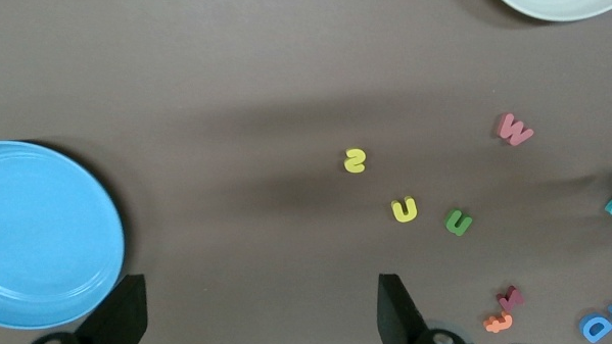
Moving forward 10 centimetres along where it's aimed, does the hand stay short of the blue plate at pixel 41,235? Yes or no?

yes

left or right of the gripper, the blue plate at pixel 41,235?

left

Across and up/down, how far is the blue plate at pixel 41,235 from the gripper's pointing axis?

left 24.2 centimetres; down 6.3 centimetres

